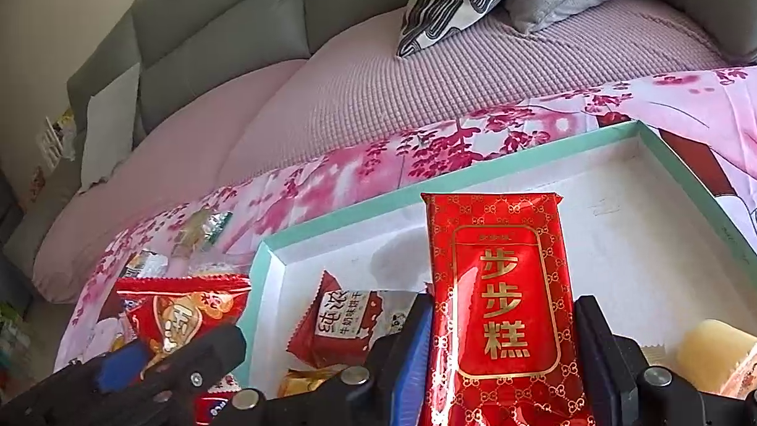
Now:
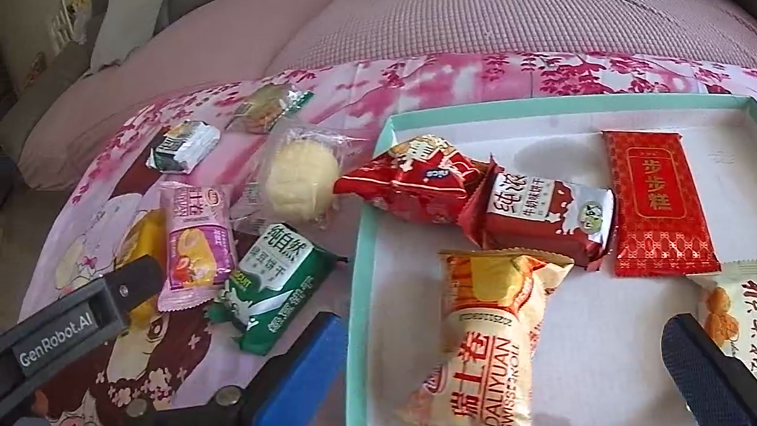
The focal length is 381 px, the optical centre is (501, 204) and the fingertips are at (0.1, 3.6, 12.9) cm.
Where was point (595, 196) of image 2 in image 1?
[404, 304]
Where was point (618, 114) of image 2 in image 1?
[483, 185]
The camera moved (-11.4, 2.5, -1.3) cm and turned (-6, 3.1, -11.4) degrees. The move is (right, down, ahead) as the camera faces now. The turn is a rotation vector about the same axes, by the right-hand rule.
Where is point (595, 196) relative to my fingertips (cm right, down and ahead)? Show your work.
Match in image 1: (404, 304)
Lens distortion: small
With the camera's turn undone = (404, 304) rotated by (6, -3.1, 11.4) degrees = (370, 241)
Disparity in x = 370 - 595 = -225 px
Pixels from centre = 370 - 501 = -131 px
Depth = (focal length · move right - pixels from centre · move ahead) / disparity = (381 · (-11.4) - (-131) · (-1.3)) / (-225) = (-4343.4 - 170.3) / (-225) = -4513.7 / (-225) = 20.1 cm
Right of the camera = (x - centre x) · depth / focal length = (595 - 501) · 20.1 / 381 = 5.0 cm
Down from the camera = (y - centre y) · depth / focal length = (196 - 204) · 20.1 / 381 = -0.4 cm
Offset = (right, down, depth) - fingertips = (5.0, -0.4, 20.1) - (0.1, 3.6, 12.9) = (4.9, -4.0, 7.2) cm
Between the fingers? no
